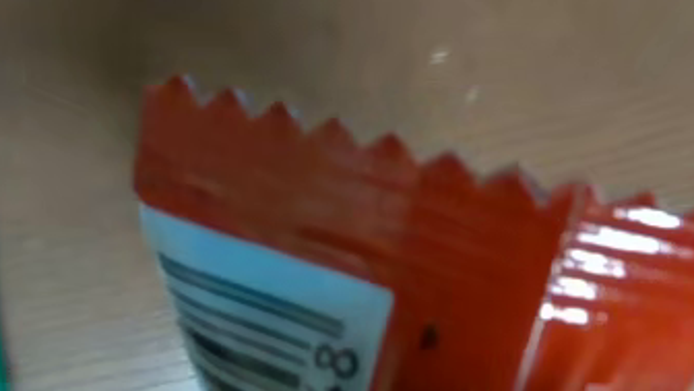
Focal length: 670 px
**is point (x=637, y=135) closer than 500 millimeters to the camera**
Yes.

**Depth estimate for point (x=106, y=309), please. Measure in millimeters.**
It's 211 millimeters away.

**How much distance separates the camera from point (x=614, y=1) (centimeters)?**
Estimated at 24.7 centimeters.

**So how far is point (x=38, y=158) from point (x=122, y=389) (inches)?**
It comes to 3.0 inches.

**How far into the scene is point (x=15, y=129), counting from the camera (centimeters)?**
Its depth is about 20.6 centimeters.

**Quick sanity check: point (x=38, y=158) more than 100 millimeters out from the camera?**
Yes.

